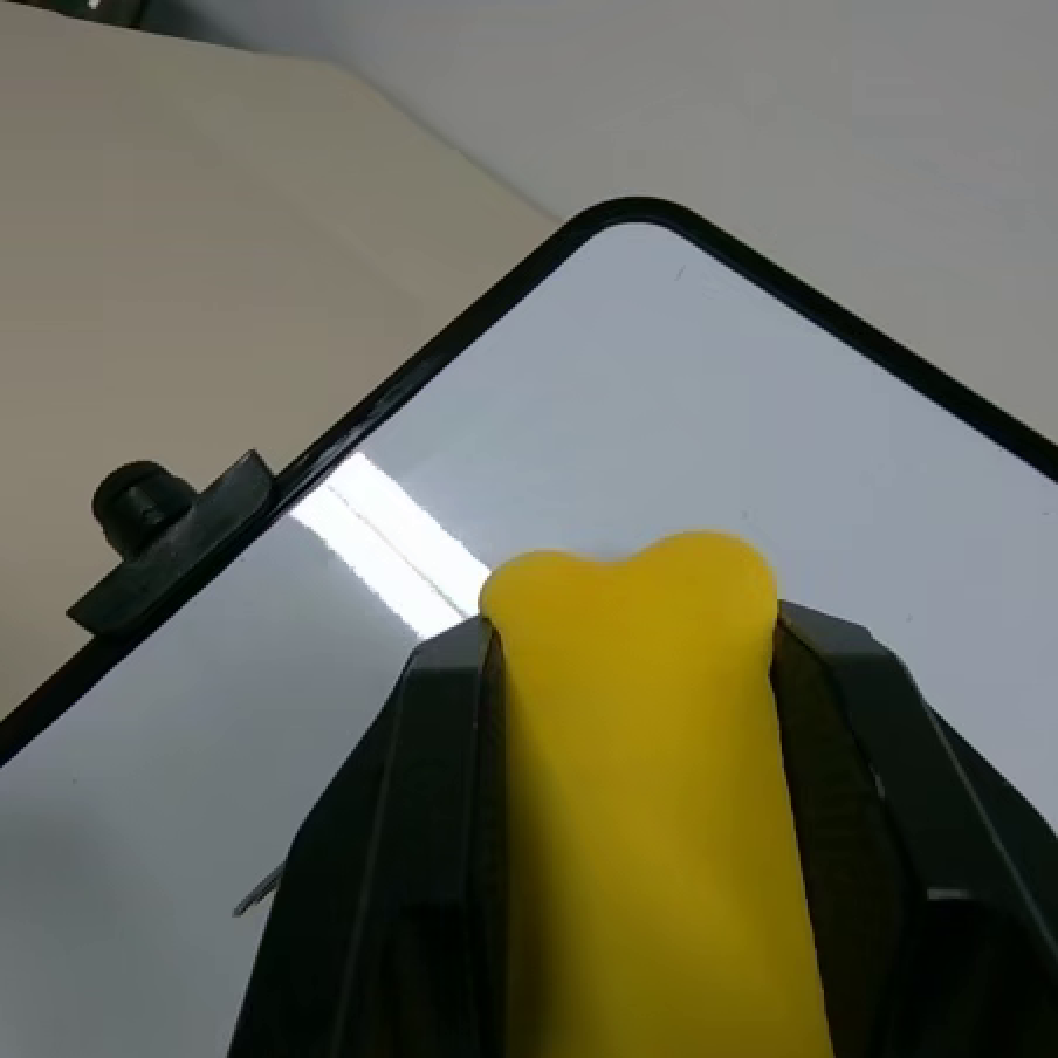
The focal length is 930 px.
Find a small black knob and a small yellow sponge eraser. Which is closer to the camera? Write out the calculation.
Small black knob: pixel (139, 502), depth ~ 12.7 cm
Small yellow sponge eraser: pixel (658, 942), depth ~ 8.4 cm
Comparison: 8.4 < 12.7
Closer to the camera: small yellow sponge eraser
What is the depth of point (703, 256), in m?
0.143
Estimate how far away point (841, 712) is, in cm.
7.6
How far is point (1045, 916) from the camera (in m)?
0.061
